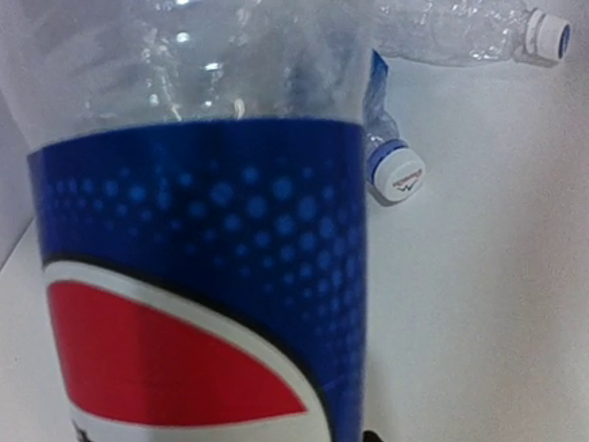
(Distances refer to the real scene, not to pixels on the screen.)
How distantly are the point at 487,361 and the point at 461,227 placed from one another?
0.079 metres

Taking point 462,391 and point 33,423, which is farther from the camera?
point 33,423

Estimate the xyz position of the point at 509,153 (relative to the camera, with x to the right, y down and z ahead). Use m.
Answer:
(0.131, -0.040, 0.257)

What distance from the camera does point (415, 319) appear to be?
23.5 cm

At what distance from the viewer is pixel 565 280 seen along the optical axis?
0.662 feet

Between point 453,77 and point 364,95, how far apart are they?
71 mm

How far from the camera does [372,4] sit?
338mm

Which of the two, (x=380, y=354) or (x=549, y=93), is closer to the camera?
(x=380, y=354)

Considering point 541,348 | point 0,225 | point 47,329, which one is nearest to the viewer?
point 541,348

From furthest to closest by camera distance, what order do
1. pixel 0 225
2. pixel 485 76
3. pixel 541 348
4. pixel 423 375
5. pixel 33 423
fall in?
pixel 0 225 → pixel 33 423 → pixel 485 76 → pixel 423 375 → pixel 541 348

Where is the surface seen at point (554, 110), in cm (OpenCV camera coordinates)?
(16.5, -6.9, 25.4)

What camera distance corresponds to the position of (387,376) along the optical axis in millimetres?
226

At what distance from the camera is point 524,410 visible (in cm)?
18.0

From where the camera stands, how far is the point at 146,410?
0.048m

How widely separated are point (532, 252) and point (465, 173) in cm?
6.9

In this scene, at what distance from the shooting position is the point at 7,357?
1.415ft

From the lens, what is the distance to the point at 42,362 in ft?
1.279

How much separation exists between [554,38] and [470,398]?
22.7 cm

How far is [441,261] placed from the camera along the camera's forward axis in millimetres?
245

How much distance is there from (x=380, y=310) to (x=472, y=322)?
0.053m

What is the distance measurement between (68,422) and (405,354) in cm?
28.2

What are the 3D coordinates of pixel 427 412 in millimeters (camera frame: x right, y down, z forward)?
(66, 92, 204)
